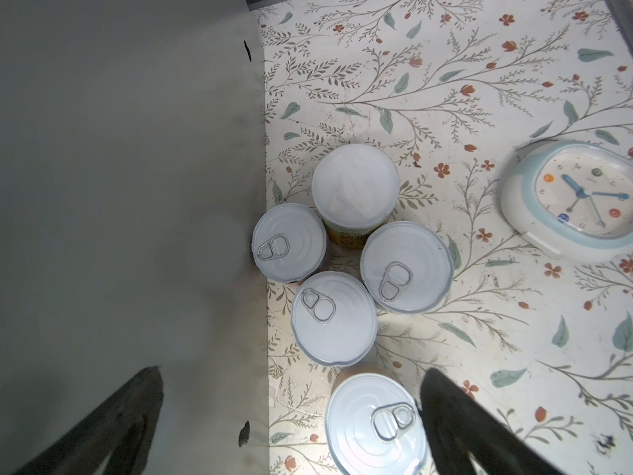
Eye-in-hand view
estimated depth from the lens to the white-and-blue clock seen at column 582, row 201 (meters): 0.264
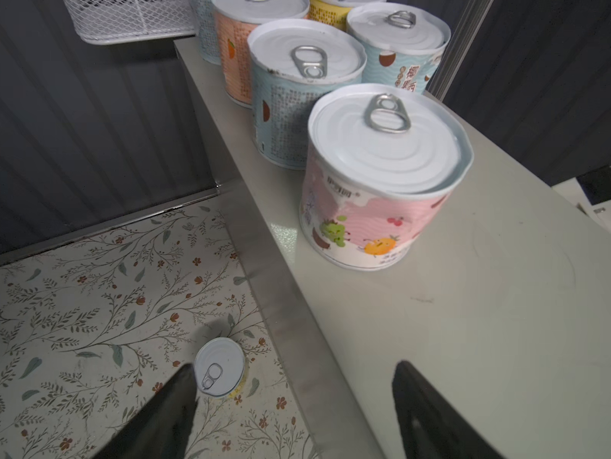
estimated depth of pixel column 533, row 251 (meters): 0.171
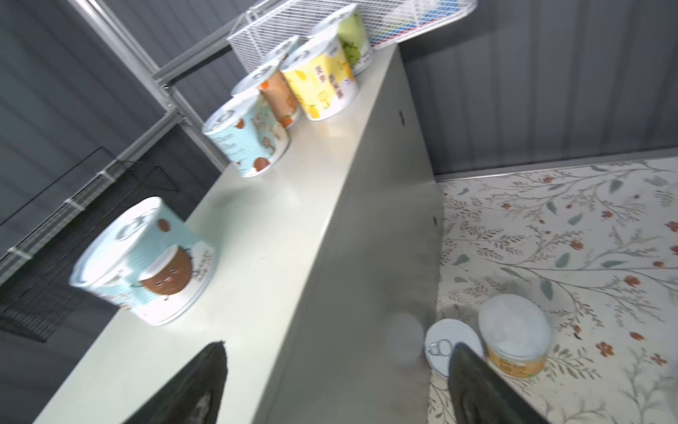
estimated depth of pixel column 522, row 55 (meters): 0.446
